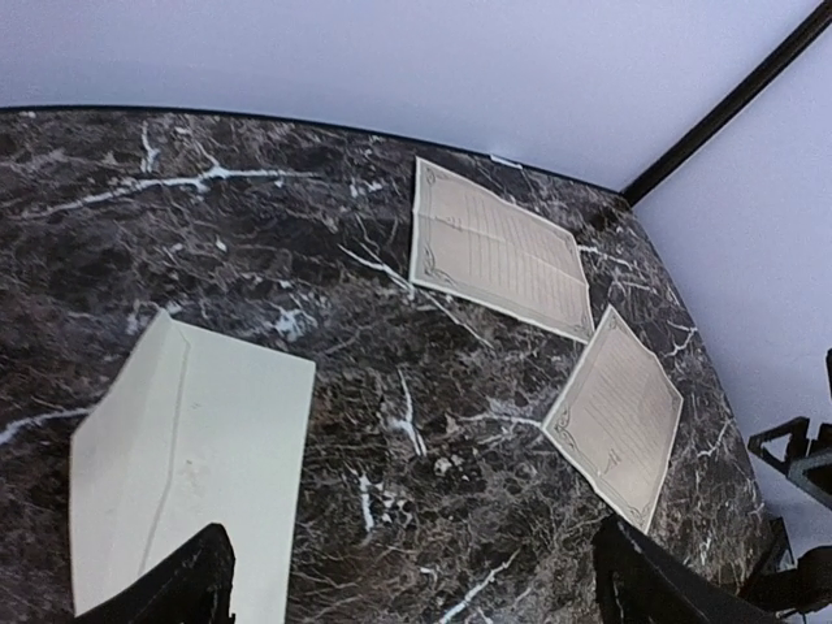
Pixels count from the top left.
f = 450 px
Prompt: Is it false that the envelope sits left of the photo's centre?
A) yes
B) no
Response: B)

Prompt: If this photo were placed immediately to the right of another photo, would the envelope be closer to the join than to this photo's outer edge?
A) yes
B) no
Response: A)

